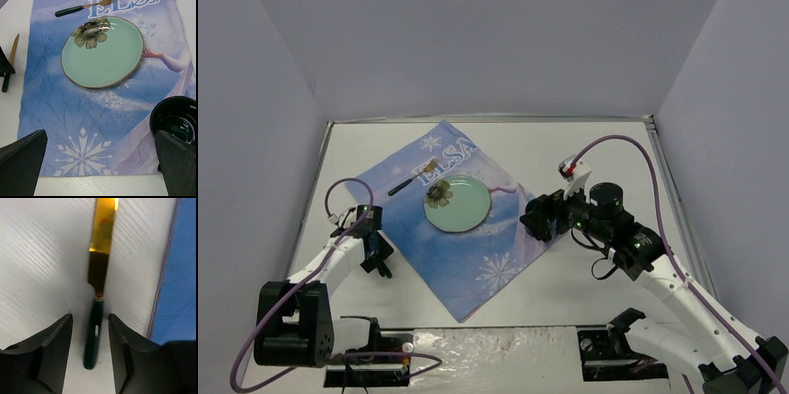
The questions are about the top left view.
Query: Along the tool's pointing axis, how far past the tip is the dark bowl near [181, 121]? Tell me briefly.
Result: 12 centimeters forward.
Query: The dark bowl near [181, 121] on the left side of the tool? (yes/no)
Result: No
